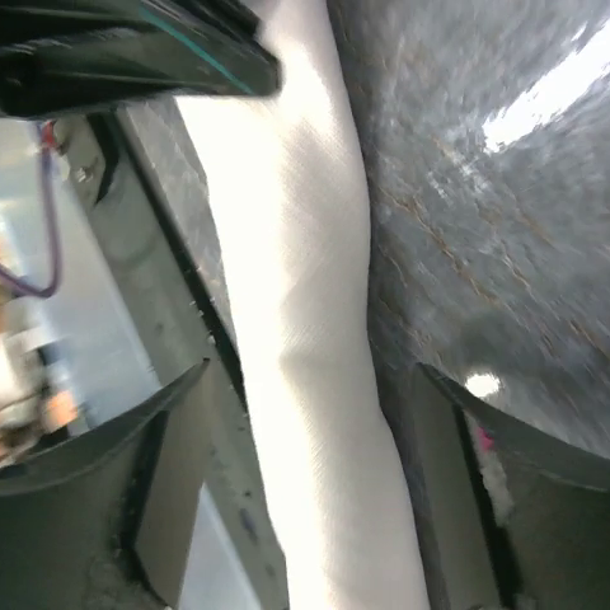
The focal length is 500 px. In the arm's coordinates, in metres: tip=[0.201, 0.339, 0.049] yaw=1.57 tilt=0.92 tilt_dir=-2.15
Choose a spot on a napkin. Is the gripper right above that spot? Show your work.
Napkin: pixel (309, 292)
Going straight down, the gripper lands at: (399, 333)
Gap right in the picture ≈ -0.015 m
Gap up in the picture ≈ 0.019 m
Picture right, in the arm's axes = (cos(yaw), sin(yaw)) = (cos(1.57), sin(1.57)) = (0.001, 1.000)
Picture up, in the arm's axes = (-sin(yaw), cos(yaw)) = (-1.000, 0.001)
Move = gap right × picture right + gap up × picture up = -0.015 × (0.001, 1.000) + 0.019 × (-1.000, 0.001) = (-0.019, -0.015) m
New position = tip + move = (0.201, 0.339) + (-0.019, -0.015) = (0.182, 0.324) m
Distance to move = √((-0.019)² + (-0.015)²) = 0.024 m
Lined up (within 0.02 m)? 0.024 ≥ 0.02, so no
